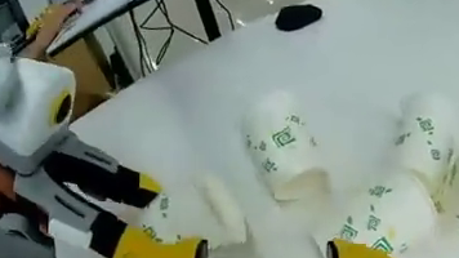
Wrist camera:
the paper cup at (281, 146) measured length: 4 inches
